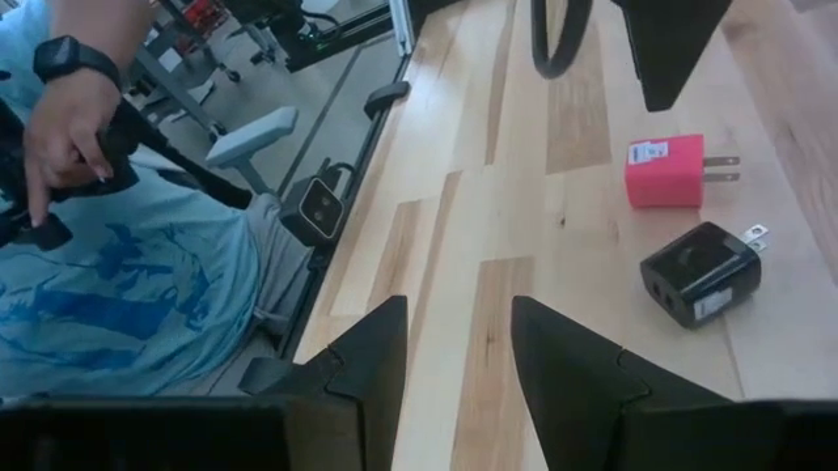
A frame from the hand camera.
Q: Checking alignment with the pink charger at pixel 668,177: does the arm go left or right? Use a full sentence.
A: In this image, the pink charger at pixel 668,177 sits on the gripper's right.
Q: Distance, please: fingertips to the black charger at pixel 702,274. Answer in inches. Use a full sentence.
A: The distance from the fingertips to the black charger at pixel 702,274 is 5.6 in.
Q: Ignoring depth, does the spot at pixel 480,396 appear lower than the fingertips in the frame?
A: Yes.
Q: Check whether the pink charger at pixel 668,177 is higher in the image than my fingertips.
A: Yes.
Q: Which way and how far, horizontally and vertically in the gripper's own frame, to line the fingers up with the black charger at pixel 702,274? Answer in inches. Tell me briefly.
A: Go 4.6 in to the right and 1.0 in down.
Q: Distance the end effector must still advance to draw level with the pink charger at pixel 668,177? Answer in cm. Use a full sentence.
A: The along-axis distance from the fingertips to the pink charger at pixel 668,177 works out to 13.8 cm.
